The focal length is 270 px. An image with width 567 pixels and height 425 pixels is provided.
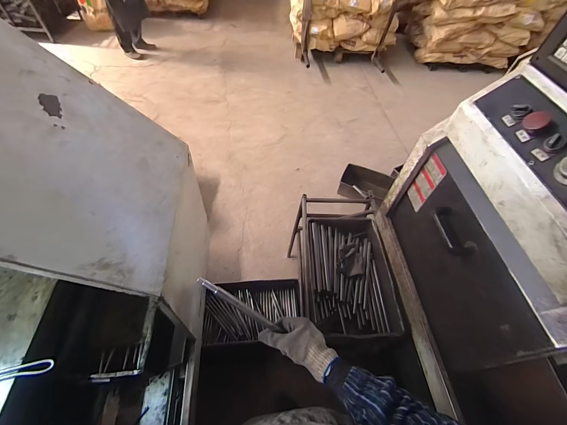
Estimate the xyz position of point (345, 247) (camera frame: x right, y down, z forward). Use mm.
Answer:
(250, 140, 1089)

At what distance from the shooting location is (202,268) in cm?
89.9

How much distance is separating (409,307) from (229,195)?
163.2cm

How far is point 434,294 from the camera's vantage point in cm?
81.8

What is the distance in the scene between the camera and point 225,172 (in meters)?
2.400

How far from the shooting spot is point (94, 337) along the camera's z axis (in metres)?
0.786

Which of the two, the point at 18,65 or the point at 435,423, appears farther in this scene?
the point at 18,65

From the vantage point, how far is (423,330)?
812 mm

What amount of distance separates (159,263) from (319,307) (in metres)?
0.643

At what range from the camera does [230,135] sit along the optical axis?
2757mm

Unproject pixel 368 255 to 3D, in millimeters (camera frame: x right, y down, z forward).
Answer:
(352, 179, 1114)

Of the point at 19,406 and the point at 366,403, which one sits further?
the point at 19,406

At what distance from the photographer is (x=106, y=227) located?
1.465 feet

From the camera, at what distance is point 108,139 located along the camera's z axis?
0.524m

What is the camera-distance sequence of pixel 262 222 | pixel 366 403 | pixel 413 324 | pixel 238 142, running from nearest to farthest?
1. pixel 366 403
2. pixel 413 324
3. pixel 262 222
4. pixel 238 142

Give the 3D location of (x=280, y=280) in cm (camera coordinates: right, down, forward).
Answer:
(-2.0, 40.9, 161.6)

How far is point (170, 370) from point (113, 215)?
0.547m

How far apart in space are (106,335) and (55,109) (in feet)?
2.145

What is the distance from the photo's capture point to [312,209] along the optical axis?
6.938 feet

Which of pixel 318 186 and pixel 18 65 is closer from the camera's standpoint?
pixel 18 65

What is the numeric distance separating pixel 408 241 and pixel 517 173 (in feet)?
1.534

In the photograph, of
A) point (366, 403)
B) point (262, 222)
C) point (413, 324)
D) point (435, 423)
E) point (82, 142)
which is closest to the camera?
point (435, 423)

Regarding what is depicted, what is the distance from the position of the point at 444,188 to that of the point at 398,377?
3.705 feet
